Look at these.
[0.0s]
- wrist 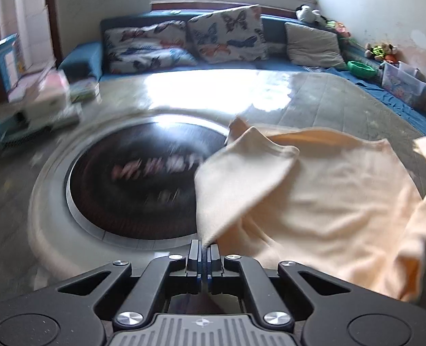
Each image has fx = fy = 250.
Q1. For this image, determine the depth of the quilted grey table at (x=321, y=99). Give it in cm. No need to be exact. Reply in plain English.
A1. It's roughly 52 centimetres from the lens.

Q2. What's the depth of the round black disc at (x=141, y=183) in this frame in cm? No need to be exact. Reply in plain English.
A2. 28 centimetres.

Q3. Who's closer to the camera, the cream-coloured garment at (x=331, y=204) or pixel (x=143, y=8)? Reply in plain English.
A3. The cream-coloured garment at (x=331, y=204).

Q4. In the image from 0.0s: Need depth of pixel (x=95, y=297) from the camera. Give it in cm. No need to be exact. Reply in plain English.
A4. 7 centimetres or so.

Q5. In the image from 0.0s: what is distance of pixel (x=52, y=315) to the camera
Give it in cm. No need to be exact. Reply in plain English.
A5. Depth: 5 centimetres.

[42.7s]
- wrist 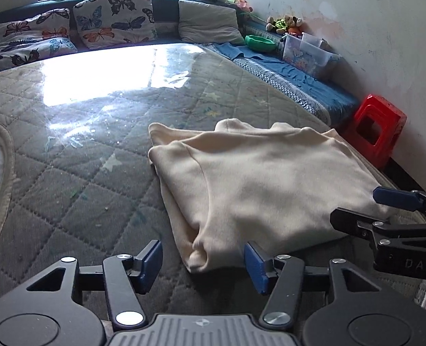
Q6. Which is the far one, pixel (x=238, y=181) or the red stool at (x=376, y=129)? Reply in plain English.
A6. My answer is the red stool at (x=376, y=129).

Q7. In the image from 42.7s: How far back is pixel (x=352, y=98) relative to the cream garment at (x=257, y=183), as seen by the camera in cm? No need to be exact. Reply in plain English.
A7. I'd say 145 centimetres.

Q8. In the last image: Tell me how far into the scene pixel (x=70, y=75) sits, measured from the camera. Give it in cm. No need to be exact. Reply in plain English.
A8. The depth is 37 centimetres.

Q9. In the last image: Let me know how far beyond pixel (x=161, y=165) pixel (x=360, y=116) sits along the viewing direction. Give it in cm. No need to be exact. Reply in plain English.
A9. Around 126 centimetres deeper.

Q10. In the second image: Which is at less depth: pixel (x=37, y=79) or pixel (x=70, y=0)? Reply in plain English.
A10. It's pixel (x=37, y=79).

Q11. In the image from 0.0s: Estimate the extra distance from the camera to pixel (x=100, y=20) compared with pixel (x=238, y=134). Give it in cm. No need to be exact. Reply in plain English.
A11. Around 127 centimetres deeper.

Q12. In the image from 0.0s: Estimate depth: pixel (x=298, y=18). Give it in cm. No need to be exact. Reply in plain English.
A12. Approximately 215 centimetres.

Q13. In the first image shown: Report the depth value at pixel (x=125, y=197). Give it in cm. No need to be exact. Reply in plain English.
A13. 27 centimetres.

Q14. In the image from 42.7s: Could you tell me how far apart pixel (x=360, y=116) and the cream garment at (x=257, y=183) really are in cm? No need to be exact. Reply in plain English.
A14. About 163 centimetres.

